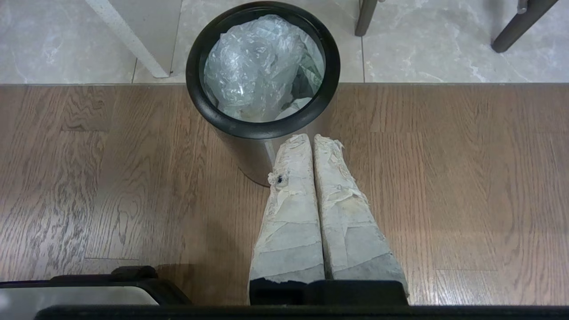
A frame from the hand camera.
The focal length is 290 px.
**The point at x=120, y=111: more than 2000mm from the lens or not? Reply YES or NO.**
NO.

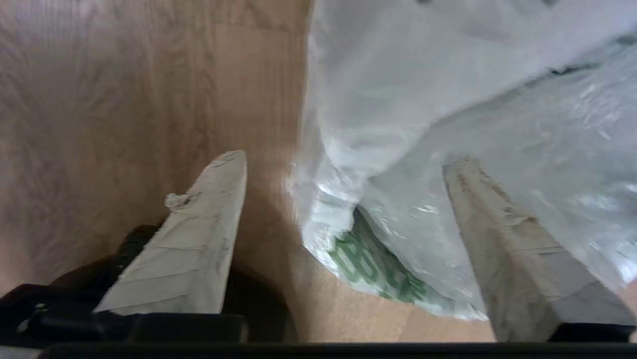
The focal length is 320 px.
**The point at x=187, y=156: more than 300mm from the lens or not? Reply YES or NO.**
YES.

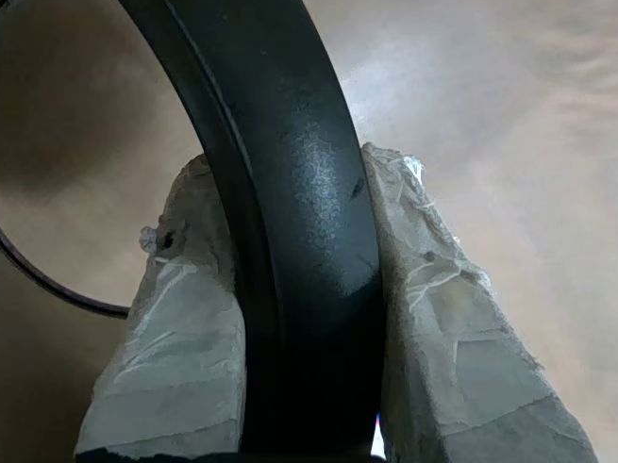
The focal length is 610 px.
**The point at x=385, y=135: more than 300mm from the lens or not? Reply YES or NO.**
YES.

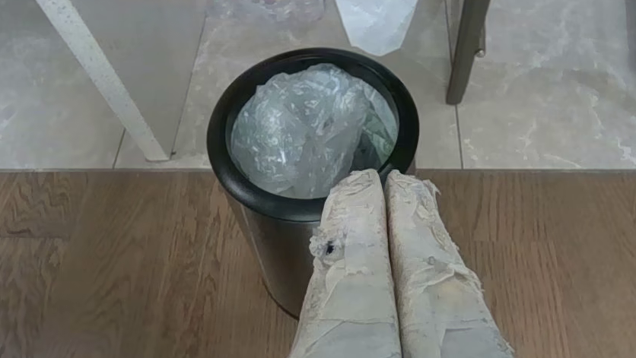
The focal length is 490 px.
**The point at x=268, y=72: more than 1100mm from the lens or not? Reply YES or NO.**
NO.

